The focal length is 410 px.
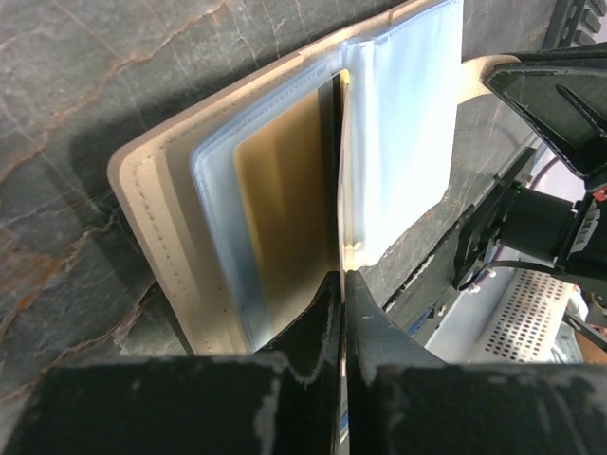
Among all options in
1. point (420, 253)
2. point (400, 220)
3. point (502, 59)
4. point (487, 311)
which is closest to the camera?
point (400, 220)

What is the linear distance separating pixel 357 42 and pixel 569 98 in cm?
14.3

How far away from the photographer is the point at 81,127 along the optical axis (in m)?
0.079

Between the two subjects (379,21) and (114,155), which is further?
(379,21)

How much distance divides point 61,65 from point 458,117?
0.205 metres

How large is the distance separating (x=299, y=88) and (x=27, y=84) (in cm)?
5.7

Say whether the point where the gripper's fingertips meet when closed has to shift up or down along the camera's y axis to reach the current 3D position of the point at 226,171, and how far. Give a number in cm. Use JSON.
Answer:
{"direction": "up", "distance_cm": 3.2}

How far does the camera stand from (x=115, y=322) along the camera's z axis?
100 millimetres

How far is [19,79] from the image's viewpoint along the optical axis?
2.74 inches

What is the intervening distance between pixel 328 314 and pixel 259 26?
7.2 centimetres

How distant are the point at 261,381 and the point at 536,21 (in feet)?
1.141

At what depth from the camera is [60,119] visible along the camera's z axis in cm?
7.6

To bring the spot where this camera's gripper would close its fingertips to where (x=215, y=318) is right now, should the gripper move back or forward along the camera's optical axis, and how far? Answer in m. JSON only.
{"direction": "back", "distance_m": 0.042}

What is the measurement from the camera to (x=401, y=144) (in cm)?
15.8

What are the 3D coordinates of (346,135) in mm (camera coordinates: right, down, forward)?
(14, -29, 128)

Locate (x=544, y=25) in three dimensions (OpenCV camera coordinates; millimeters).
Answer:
(194, -163, 308)

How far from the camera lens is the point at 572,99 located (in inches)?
7.69

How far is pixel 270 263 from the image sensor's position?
11.8cm

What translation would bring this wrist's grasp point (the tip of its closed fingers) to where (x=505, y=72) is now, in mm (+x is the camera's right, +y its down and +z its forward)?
(90, -100, 54)

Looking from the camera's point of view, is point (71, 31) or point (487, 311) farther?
point (487, 311)

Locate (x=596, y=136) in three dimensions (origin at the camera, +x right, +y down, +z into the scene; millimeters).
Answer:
(158, -50, 204)

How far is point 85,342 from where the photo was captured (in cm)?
9.7

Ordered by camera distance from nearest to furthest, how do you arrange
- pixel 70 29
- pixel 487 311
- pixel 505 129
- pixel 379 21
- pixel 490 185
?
1. pixel 70 29
2. pixel 379 21
3. pixel 505 129
4. pixel 490 185
5. pixel 487 311

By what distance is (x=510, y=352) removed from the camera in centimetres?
63.6

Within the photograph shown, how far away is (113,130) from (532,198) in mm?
379

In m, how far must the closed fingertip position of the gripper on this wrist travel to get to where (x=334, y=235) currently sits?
0.016

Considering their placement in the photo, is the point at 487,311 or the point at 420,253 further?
the point at 487,311
